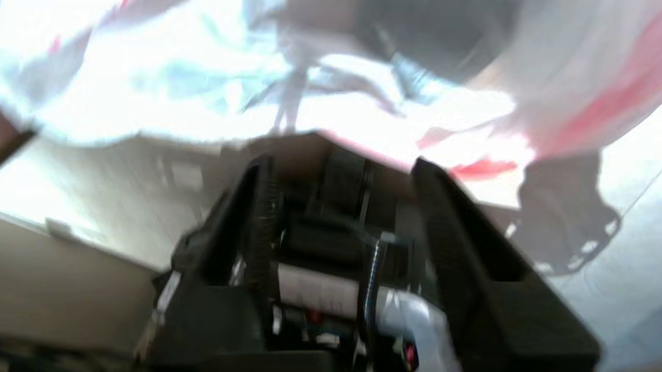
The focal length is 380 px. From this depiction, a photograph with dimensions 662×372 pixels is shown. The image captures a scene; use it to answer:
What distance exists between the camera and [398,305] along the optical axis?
0.42 m

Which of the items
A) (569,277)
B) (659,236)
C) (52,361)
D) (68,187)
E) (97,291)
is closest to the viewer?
(52,361)

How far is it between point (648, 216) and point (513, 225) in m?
0.18

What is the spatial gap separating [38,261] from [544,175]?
4.240 ft

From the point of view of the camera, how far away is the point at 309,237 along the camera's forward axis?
0.45m

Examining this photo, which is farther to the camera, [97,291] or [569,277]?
[97,291]

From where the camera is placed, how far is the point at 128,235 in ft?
3.32

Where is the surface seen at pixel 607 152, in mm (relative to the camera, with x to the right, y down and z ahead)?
(373, -46, 520)

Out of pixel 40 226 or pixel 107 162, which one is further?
pixel 40 226

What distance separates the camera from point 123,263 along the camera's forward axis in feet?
3.73

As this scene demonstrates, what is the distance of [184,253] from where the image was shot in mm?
534

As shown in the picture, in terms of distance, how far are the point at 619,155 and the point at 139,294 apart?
1.18 metres

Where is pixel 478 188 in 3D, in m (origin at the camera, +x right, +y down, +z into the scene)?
(0.239, 0.005, 0.622)

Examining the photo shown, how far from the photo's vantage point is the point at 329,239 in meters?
0.45

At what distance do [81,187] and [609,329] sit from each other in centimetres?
123.5

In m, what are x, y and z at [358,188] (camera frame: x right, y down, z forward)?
(0.037, 0.004, 0.521)

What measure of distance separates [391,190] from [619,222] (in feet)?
1.18

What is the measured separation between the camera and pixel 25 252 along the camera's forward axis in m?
1.07

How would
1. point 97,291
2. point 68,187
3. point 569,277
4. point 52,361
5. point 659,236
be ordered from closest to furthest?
1. point 52,361
2. point 659,236
3. point 569,277
4. point 68,187
5. point 97,291

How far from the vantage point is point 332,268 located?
1.408 ft

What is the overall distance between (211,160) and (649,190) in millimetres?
703

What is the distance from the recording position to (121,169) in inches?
31.24
